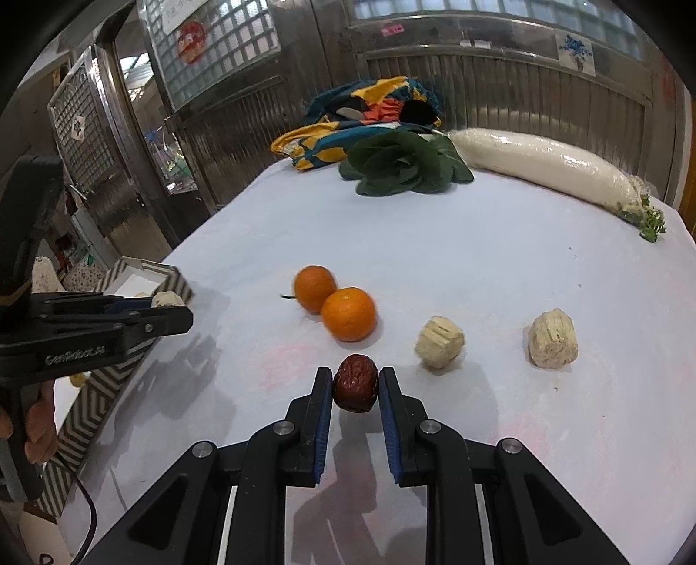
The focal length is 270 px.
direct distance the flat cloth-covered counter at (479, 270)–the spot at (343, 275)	10.8 cm
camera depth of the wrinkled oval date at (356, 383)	11.3 cm
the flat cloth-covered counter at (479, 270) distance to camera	19.0 cm
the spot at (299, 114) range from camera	56.9 cm
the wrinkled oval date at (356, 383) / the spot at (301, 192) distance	32.5 cm
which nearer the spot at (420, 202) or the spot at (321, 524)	The spot at (321, 524)
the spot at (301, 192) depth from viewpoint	35.8 cm
